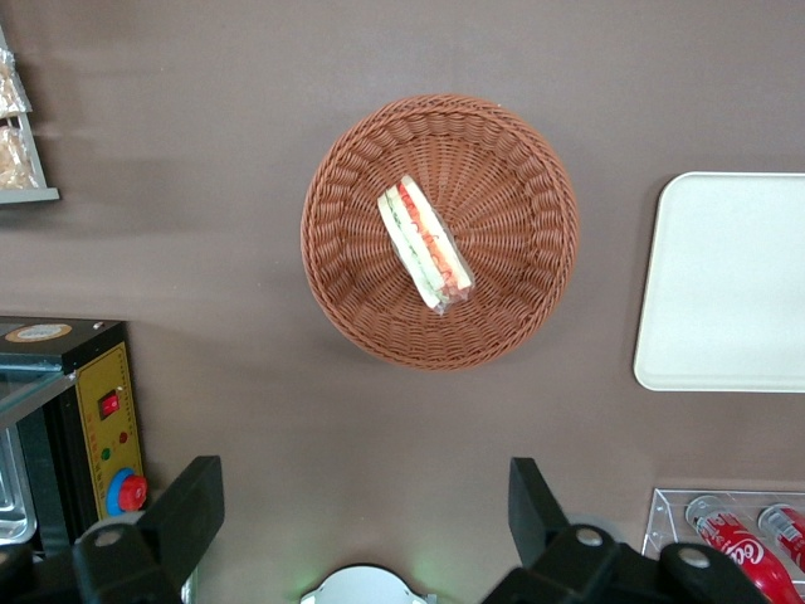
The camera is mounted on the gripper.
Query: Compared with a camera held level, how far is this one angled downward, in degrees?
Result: 74
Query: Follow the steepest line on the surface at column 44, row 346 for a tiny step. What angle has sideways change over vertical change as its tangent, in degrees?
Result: 1
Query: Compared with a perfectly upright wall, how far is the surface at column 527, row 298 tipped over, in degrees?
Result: 33
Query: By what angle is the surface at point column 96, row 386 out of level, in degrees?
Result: 88
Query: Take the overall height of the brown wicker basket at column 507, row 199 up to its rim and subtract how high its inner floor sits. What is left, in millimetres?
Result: 44
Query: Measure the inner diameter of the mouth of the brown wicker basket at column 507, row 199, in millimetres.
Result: 274
